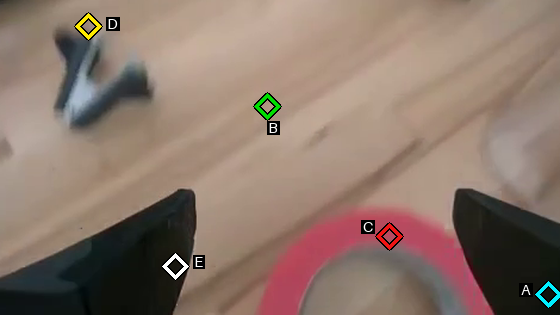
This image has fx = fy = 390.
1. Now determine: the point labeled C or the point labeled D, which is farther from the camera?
the point labeled D
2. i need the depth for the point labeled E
9.2 cm
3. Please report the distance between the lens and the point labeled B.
24.3 cm
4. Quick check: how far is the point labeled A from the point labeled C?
13.8 cm
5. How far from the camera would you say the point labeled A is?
7.2 cm
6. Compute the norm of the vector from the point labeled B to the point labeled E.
16.2 cm
